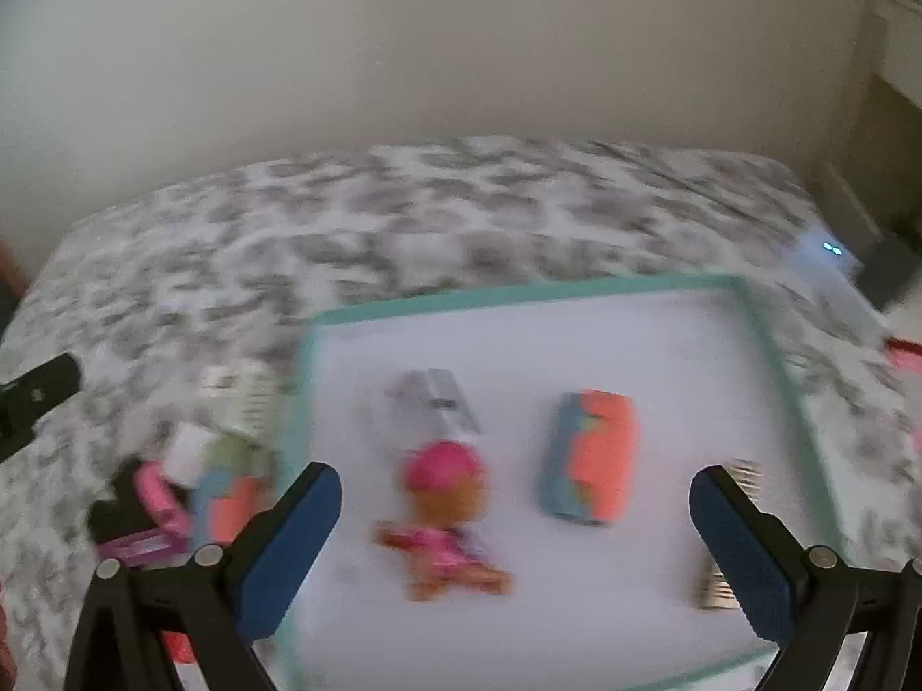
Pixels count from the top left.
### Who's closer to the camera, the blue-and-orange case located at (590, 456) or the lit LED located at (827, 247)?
The blue-and-orange case, it seems.

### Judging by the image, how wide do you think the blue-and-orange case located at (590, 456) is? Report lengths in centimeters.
Probably around 4.7 centimeters.

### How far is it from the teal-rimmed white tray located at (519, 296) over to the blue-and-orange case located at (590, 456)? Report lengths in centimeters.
~11.2 centimeters

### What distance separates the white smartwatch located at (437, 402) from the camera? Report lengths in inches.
Somewhere near 8.4 inches.

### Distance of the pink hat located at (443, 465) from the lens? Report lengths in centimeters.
I'd estimate 19.0 centimeters.

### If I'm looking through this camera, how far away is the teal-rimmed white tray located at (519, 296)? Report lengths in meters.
Around 0.267 meters.

